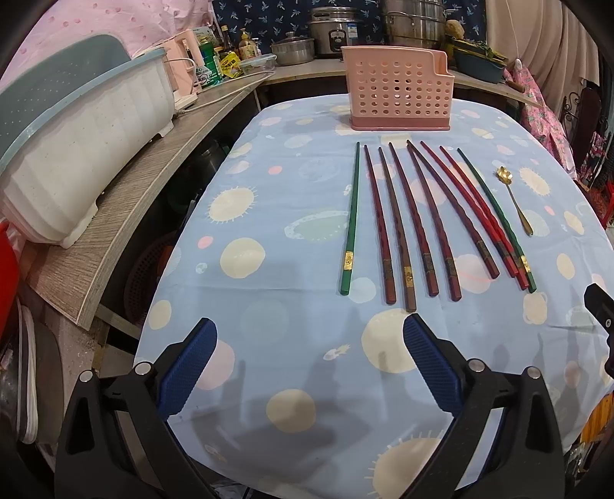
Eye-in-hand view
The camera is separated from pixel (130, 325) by 25.2 cm.
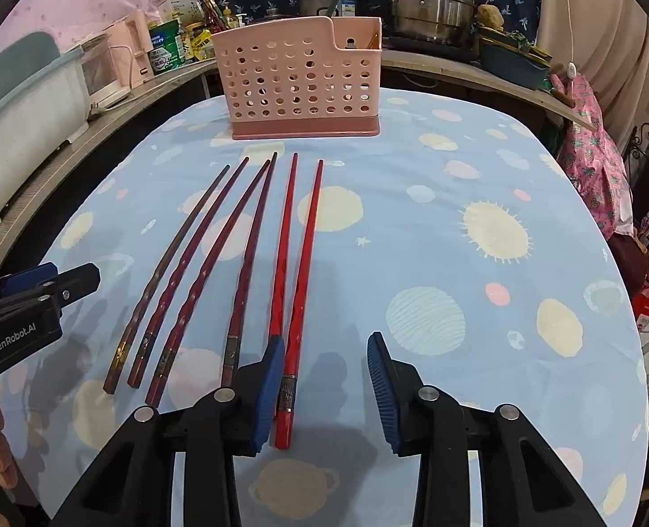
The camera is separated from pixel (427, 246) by 18.9 cm.
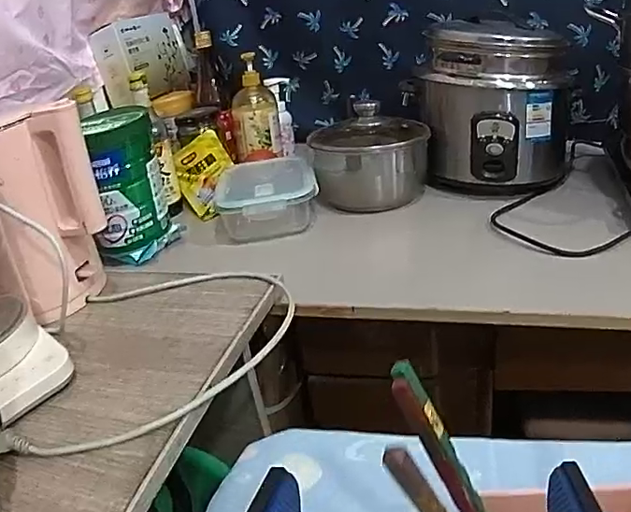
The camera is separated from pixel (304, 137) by 127.0 cm.
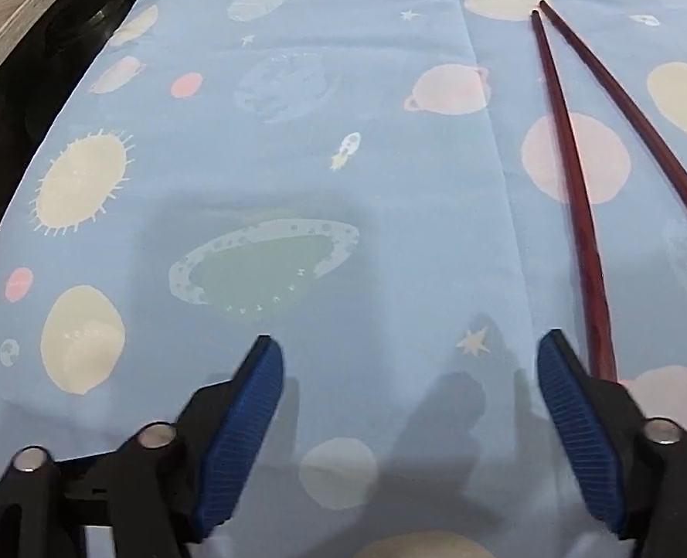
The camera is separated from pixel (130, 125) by 23.5 cm.
